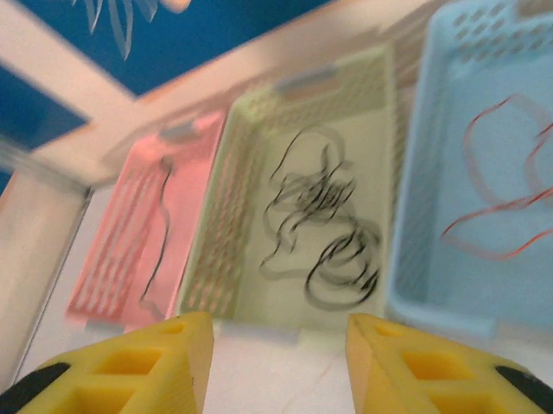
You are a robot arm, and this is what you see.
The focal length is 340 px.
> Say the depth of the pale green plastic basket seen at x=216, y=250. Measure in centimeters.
39.0 centimeters.
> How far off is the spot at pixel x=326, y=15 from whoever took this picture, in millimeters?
364 millimeters.
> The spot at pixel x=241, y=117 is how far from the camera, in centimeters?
45.3 centimeters.
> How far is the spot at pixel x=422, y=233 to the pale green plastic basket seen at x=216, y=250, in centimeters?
22.0 centimeters.
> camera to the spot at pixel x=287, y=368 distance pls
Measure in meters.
0.336 meters.
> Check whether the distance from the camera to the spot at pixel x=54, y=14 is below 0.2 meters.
No.
